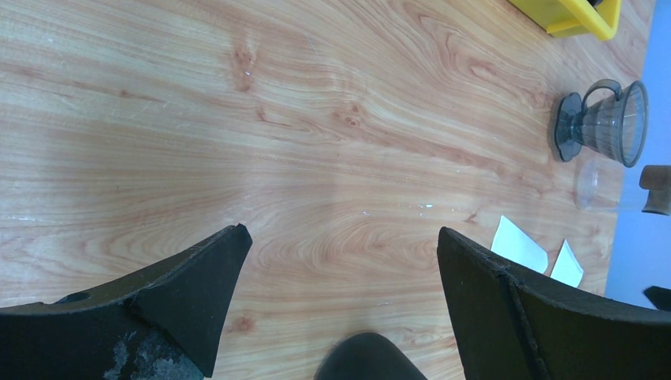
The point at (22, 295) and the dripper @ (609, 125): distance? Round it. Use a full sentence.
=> The dripper @ (609, 125) lies at a distance from the point at (22, 295) of about 22 in.
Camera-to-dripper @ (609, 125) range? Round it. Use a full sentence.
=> The dripper @ (609, 125) has a depth from the camera of 16 in.
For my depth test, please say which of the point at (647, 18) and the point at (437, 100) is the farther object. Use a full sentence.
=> Of the two, the point at (647, 18) and the point at (437, 100), the farther is the point at (647, 18).
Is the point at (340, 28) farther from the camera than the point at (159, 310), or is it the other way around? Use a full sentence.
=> Between the point at (340, 28) and the point at (159, 310), the greater distance from the camera belongs to the point at (340, 28).
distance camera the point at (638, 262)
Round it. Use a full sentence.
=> The image puts the point at (638, 262) at a depth of 27 in.
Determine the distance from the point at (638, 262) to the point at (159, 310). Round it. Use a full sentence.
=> The distance of the point at (638, 262) from the point at (159, 310) is about 35 in.
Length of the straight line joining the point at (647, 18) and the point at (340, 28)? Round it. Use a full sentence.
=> The vector from the point at (647, 18) to the point at (340, 28) has a length of 29 in.
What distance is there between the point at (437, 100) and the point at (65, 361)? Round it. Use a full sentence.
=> The point at (437, 100) and the point at (65, 361) are 13 in apart.
